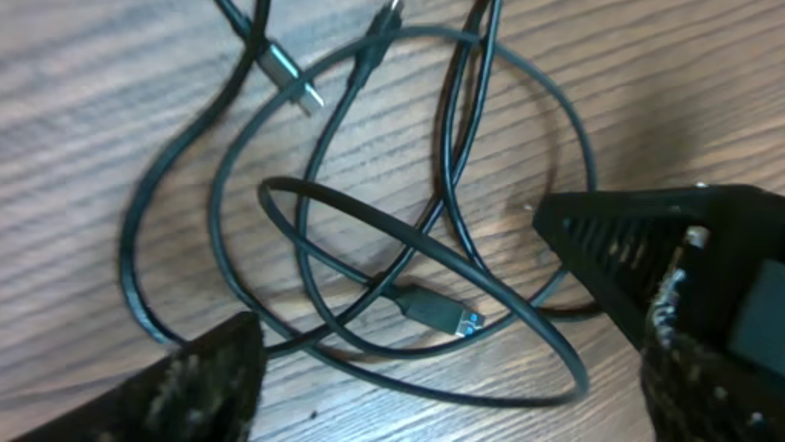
distance, fingertips to the small plug @ (x=439, y=312) (mm) ... 121
